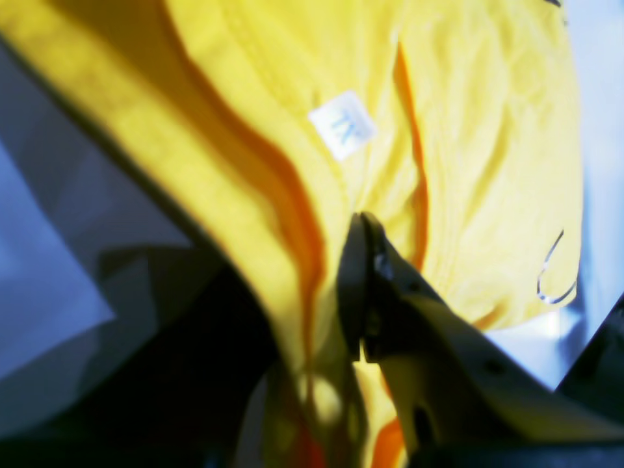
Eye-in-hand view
**Not the pixel distance, the real one: how far is pixel (437,400) from pixel (435,334)? Reply in plain English.**
Between pixel (437,400) and pixel (435,334), the distance is 1.2 centimetres.

**Which one is less deep in the scene, pixel (328,301) or pixel (437,400)? Reply in plain English.**
Between pixel (328,301) and pixel (437,400), the one closer to the camera is pixel (437,400).

**Is it more than 4.8 centimetres from the camera to pixel (350,328)?**
yep

**Say the depth of pixel (416,338). Reply in plain English.**
Relative to the camera, pixel (416,338) sits at a depth of 7.3 centimetres.

**From this vantage point, how far off is pixel (348,311)? Reply in plain English.**
Seen from the camera, pixel (348,311) lies at a depth of 9.4 centimetres.

**Work out how far pixel (452,322) is from the camera's viewpoint. Reply in plain English.**
The distance from the camera to pixel (452,322) is 7.0 centimetres.

